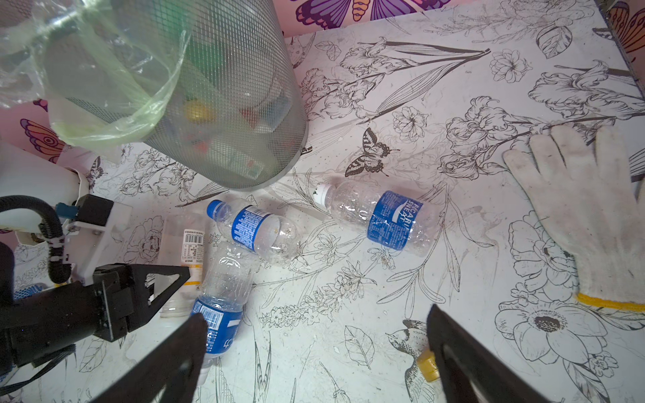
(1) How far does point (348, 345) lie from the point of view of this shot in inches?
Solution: 11.3
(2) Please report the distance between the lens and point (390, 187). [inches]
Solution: 13.5
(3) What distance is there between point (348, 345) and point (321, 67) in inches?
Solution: 17.8
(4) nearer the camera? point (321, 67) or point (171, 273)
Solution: point (171, 273)
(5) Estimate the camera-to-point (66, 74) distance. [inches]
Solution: 5.7
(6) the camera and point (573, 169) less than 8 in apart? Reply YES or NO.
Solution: NO
